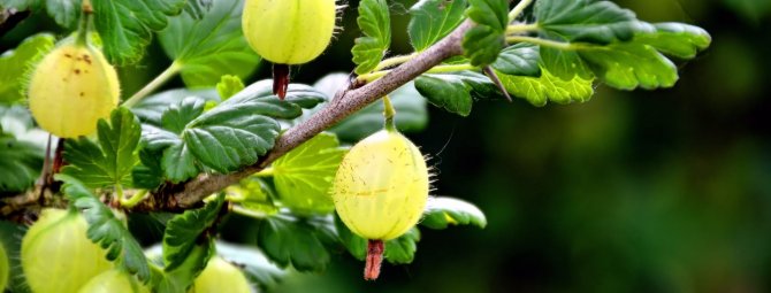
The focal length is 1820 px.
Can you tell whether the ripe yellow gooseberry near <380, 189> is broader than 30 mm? No.
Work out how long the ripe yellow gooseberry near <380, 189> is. 35 mm.
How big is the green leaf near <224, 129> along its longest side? 37 mm.
